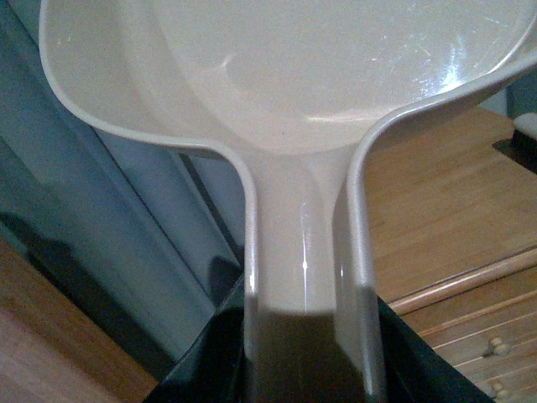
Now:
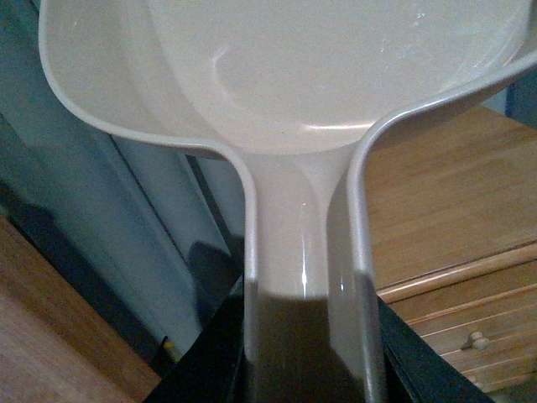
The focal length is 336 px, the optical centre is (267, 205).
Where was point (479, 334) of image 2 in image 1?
[499, 340]
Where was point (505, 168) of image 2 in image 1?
[509, 169]
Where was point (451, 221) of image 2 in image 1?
[459, 227]
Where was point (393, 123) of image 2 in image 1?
on the gripper
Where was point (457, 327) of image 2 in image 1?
[475, 334]
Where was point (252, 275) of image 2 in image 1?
moved
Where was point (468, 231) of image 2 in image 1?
[477, 236]
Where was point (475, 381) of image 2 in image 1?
[501, 388]
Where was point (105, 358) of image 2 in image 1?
[124, 386]
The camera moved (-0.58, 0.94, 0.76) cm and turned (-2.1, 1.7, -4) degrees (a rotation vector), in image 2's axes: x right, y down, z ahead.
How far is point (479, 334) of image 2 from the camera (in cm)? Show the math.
Match in image 1: (499, 340)
Lens distortion: small
Without the rotation = (499, 340) rotated by (2.1, -1.7, 4) degrees = (472, 338)
Disparity in x = 472 − 479 = -7 px, too small to triangulate
Depth by eye ≈ 50.6 cm
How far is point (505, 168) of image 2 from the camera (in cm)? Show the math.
Match in image 1: (509, 169)
Lens distortion: small
Without the rotation = (509, 169) rotated by (2.1, -1.7, 4) degrees = (497, 174)
Disparity in x = 497 − 505 = -8 px, too small to triangulate
Depth by eye ≈ 53.0 cm
